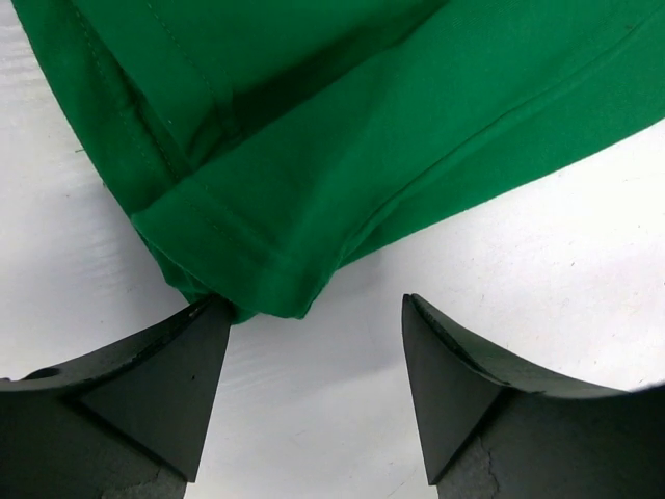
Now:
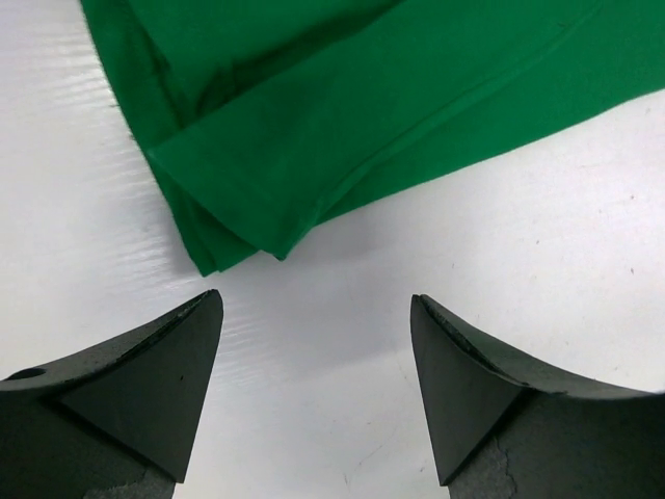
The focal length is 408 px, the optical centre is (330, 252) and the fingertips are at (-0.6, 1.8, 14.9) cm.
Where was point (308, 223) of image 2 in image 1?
[329, 276]
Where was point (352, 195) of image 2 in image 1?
[377, 235]
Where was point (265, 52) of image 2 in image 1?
[275, 76]
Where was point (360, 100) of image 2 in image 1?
[392, 129]
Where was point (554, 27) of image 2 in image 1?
[619, 30]
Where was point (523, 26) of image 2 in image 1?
[584, 30]
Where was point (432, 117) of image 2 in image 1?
[472, 142]
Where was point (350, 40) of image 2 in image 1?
[384, 56]
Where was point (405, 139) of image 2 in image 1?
[441, 169]
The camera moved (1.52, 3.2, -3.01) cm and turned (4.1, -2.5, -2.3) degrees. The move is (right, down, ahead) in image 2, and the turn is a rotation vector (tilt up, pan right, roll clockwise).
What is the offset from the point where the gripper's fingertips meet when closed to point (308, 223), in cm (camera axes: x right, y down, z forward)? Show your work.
Match in image 1: (329, 276)
Lens distortion: small
Corrected for the turn = (329, 276) rotated by (-4.1, 2.5, 2.3) degrees = (345, 306)
Shift in y = 306 - 223 = 83 px
Pixels from centre = 306 - 252 = 54 px
Depth = (focal length · move down - pixels from centre · move ahead) / shift = (408 · 3.2 - 54 · (-3.01)) / 83 = (1305.6 - (-162.54)) / 83 = 1468.14 / 83 = 17.7 cm
Right of the camera = (x - centre x) · depth / focal length = (308 - 330) · 17.7 / 408 = -1.0 cm
Down from the camera = (y - centre y) · depth / focal length = (223 - 252) · 17.7 / 408 = -1.3 cm
From the fingertips = (right, down, depth) - fingertips = (-1.0, -1.3, 17.7) - (-0.6, 1.8, 14.9) = (-0.4, -3.1, 2.8) cm
If I closed now, would that point be between the fingertips? no
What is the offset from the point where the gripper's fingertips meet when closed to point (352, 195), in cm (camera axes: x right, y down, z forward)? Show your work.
Match in image 1: (377, 235)
Lens distortion: small
Corrected for the turn = (377, 235) rotated by (-4.1, 2.5, 2.3) degrees = (395, 266)
Shift in y = 266 - 195 = 71 px
Pixels from centre = 266 - 252 = 14 px
Depth = (focal length · move down - pixels from centre · move ahead) / shift = (408 · 3.2 - 14 · (-3.01)) / 71 = (1305.6 - (-42.14)) / 71 = 1347.74 / 71 = 19.0 cm
Right of the camera = (x - centre x) · depth / focal length = (352 - 330) · 19.0 / 408 = 1.0 cm
Down from the camera = (y - centre y) · depth / focal length = (195 - 252) · 19.0 / 408 = -2.7 cm
From the fingertips = (right, down, depth) - fingertips = (1.0, -2.7, 19.0) - (-0.6, 1.8, 14.9) = (1.6, -4.5, 4.1) cm
If I closed now, would that point be between the fingertips? no
